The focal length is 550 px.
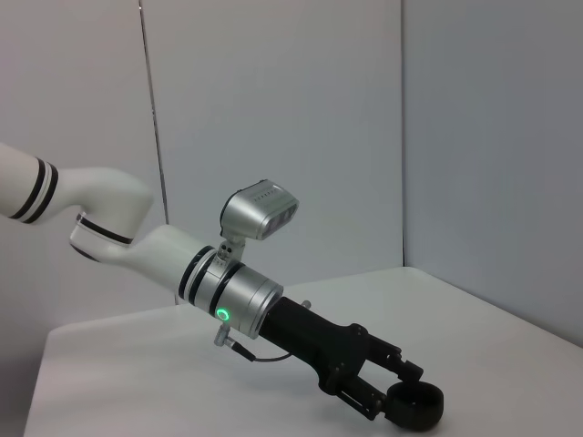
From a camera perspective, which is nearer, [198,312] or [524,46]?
[524,46]

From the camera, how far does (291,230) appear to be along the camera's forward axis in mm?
886

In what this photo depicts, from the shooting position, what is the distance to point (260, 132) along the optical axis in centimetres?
83.2

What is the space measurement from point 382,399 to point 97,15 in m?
0.587

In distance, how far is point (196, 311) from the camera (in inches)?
31.97

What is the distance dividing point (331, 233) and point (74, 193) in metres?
0.488

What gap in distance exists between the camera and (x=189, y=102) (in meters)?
0.785

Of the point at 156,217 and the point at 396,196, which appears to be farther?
the point at 396,196

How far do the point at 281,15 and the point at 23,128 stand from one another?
385 mm

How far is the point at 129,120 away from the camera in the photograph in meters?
0.762

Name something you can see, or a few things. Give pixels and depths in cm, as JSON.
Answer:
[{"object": "teacup", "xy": [414, 404], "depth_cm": 48.1}]

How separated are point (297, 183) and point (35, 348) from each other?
0.446 m

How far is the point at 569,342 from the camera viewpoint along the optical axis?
0.659 metres

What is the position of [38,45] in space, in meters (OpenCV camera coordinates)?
(-0.327, -0.221, 0.703)

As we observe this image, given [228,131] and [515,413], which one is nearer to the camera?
[515,413]

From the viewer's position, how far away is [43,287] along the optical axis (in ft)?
2.510

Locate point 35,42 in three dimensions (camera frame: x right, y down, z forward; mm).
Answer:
(-330, -224, 702)

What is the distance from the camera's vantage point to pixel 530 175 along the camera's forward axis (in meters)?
0.677
